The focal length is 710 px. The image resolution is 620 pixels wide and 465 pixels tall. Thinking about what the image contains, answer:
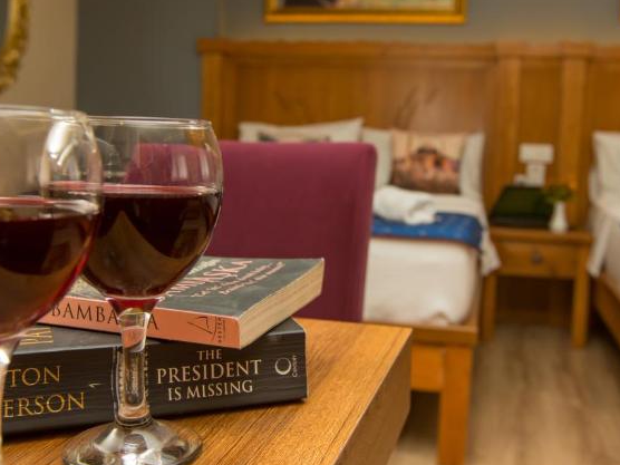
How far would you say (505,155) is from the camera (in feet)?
13.0

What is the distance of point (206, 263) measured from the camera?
27.2 inches

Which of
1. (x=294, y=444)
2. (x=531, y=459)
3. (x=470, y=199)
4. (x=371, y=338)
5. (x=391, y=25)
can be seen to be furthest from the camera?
(x=391, y=25)

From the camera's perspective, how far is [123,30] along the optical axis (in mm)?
4418

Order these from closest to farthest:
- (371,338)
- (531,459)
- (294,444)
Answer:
(294,444), (371,338), (531,459)

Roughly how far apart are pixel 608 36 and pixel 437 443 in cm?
276

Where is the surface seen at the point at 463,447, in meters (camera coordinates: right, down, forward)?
(0.47, 0.65, 2.15)

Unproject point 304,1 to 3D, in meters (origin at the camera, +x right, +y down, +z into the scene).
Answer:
(-0.03, -1.42, 4.29)

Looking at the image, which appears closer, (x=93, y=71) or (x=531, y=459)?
(x=531, y=459)

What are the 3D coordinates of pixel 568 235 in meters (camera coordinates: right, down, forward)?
(1.25, 0.02, 3.34)

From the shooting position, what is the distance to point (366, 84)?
4.19 metres

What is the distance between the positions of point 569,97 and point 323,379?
3648 mm

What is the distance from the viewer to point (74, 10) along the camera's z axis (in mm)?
4464

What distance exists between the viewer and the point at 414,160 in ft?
11.9

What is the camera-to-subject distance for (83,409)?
497 mm

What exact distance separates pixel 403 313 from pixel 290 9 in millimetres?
2699

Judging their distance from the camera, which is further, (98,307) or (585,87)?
(585,87)

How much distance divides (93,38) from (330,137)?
1.75 metres

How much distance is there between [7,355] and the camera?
369mm

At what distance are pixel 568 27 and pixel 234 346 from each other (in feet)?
13.1

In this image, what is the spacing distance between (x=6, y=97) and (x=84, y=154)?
3865mm

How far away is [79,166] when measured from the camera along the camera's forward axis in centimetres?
36

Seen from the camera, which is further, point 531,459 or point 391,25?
point 391,25
